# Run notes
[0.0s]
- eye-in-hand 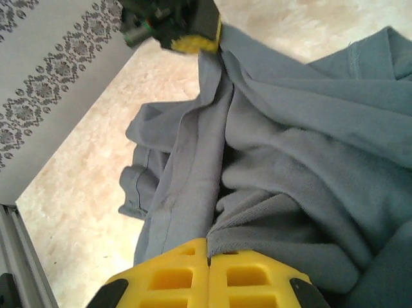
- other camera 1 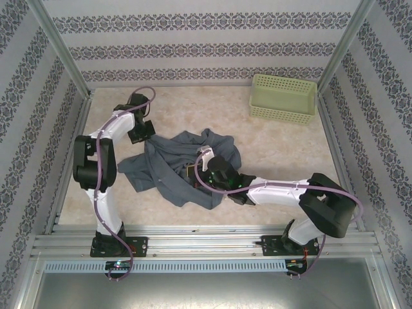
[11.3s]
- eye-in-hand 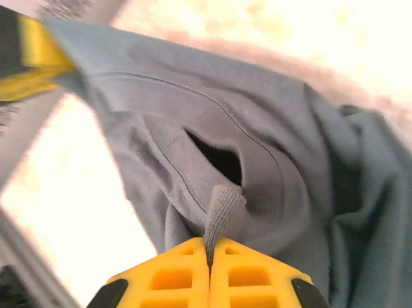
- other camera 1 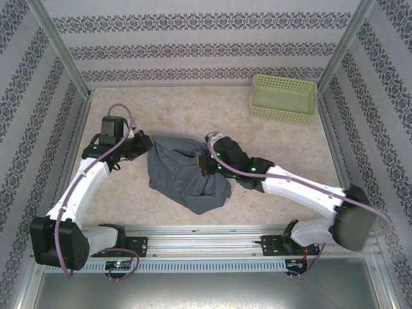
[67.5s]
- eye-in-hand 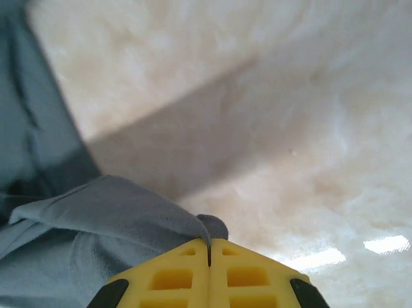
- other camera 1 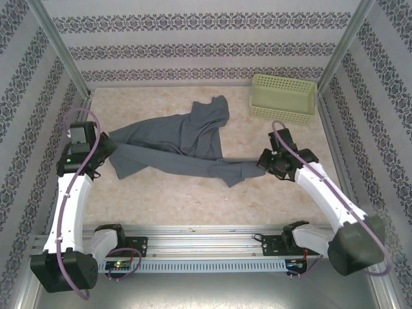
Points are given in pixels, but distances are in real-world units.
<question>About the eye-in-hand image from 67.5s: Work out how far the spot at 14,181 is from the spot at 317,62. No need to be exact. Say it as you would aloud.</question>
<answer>Three hundred sixteen millimetres</answer>
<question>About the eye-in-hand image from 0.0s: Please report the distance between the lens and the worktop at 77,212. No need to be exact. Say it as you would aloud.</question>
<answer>Three hundred sixty-two millimetres</answer>
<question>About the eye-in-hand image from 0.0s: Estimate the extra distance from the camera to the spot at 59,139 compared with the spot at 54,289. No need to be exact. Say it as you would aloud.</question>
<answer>Two hundred fifty-nine millimetres</answer>
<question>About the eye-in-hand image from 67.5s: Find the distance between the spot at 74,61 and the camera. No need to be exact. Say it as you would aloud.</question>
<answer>Two hundred fifty millimetres</answer>
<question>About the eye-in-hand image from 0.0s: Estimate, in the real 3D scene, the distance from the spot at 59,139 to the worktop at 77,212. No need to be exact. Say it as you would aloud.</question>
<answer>Two hundred seventy-five millimetres</answer>
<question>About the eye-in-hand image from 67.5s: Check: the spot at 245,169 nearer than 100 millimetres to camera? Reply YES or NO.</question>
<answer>NO</answer>
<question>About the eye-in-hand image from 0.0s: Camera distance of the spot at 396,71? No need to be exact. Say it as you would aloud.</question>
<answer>Two hundred nine millimetres</answer>
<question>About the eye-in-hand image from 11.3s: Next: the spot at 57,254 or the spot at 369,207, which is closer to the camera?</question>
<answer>The spot at 369,207</answer>
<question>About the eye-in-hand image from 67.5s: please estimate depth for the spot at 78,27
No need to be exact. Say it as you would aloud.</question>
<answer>Two hundred forty-six millimetres</answer>
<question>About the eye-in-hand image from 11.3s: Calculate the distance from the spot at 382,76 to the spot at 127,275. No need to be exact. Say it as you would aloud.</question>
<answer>Three hundred nineteen millimetres</answer>
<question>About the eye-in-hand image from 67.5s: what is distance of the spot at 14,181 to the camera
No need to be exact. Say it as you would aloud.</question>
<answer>Two hundred seventy-one millimetres</answer>
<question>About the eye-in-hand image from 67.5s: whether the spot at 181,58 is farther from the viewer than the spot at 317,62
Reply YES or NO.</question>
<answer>YES</answer>
